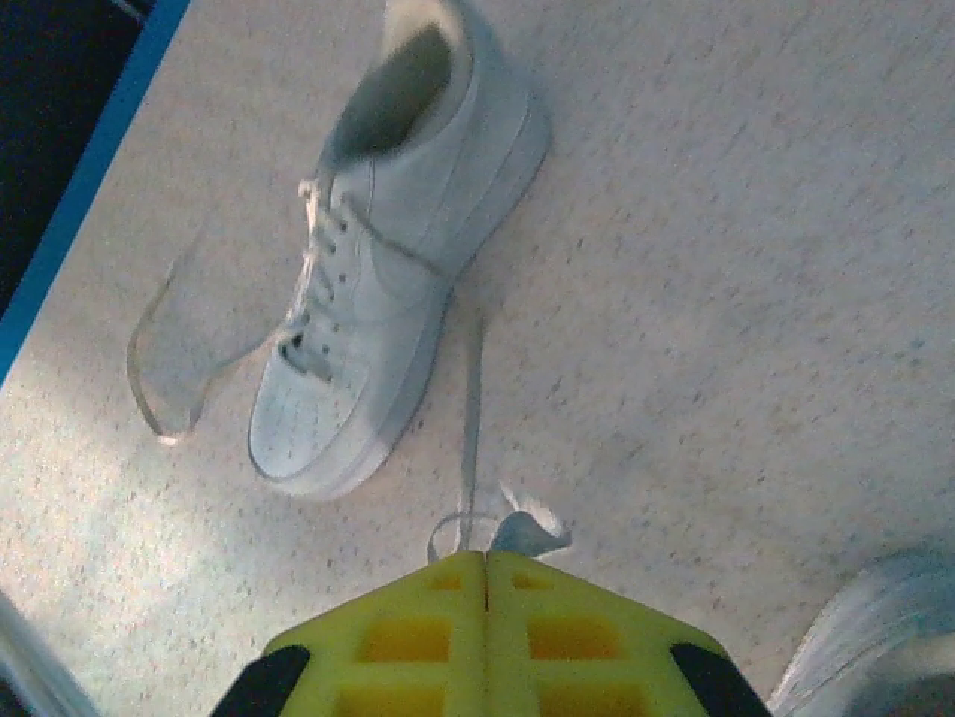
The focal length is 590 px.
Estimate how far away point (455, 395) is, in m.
0.350
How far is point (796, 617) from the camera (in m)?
0.266
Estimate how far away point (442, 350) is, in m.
0.358
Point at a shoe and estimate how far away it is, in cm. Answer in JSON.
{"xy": [876, 653], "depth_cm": 18.8}
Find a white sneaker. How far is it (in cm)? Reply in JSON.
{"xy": [436, 148], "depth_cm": 27.4}
